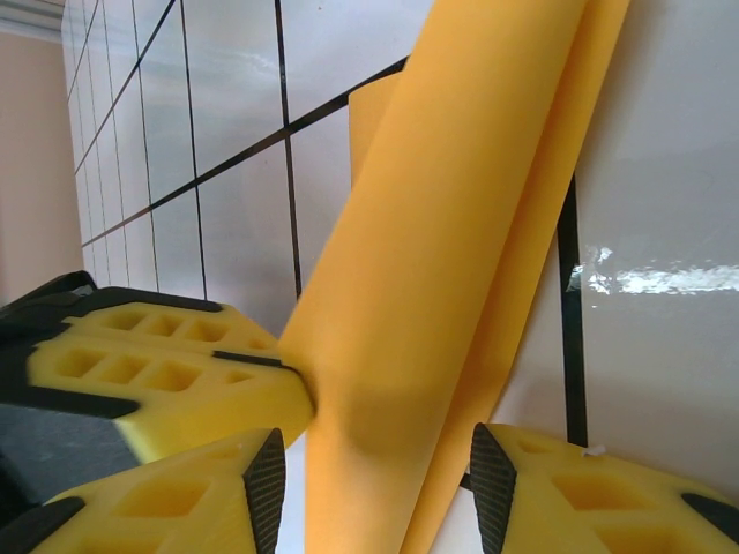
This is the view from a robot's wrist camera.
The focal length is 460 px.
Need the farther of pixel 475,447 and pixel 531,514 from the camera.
Pixel 475,447 lies farther out.
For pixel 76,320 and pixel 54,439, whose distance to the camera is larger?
Pixel 76,320 is further.
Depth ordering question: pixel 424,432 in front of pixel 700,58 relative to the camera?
No.
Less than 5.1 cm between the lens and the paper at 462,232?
No.
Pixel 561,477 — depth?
The depth is 6.8 cm.
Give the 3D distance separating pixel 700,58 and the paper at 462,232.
4.2 cm or so.
